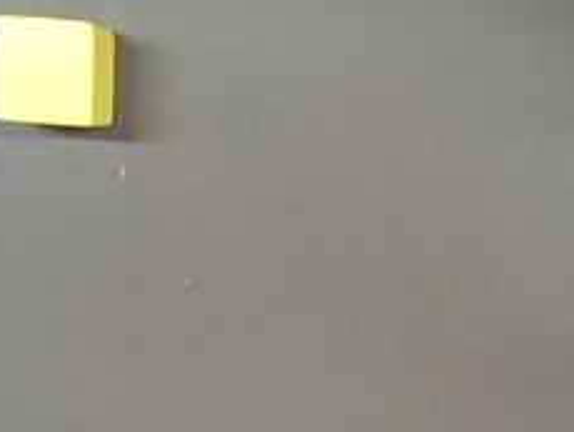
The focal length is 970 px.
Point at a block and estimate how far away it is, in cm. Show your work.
Pixel: (51, 61)
Opposite edges: (53, 18), (53, 123)
Apparent size = 123 - 18 = 105 px
Real size ≈ 4.8 cm
Depth = focal length * real size / apparent size = 970 * 4.8 / 105 = 44.3 cm
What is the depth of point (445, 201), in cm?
52.6
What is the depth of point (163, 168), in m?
0.524
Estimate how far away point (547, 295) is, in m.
0.538
